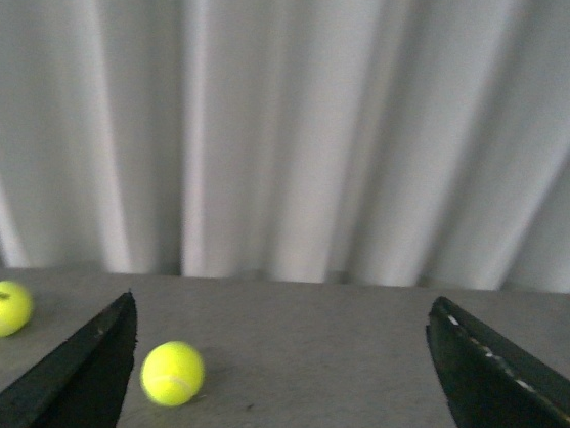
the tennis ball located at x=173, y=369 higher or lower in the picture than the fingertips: Lower.
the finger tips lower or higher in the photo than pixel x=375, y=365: Higher.
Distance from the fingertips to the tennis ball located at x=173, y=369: 38.3 cm.
